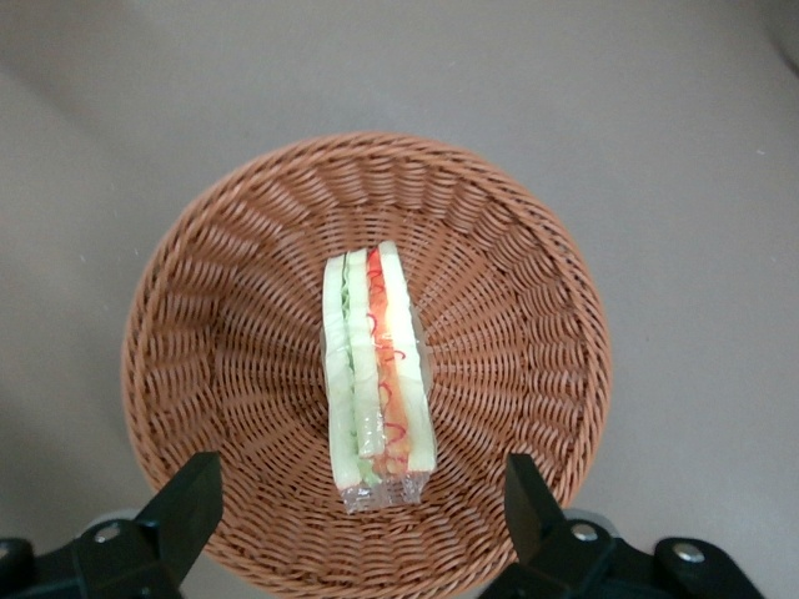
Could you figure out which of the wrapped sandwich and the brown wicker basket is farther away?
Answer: the brown wicker basket
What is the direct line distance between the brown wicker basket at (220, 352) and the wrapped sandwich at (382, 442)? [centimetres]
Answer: roughly 15.3 cm
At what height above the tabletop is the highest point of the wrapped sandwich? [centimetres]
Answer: roughly 12.1 cm
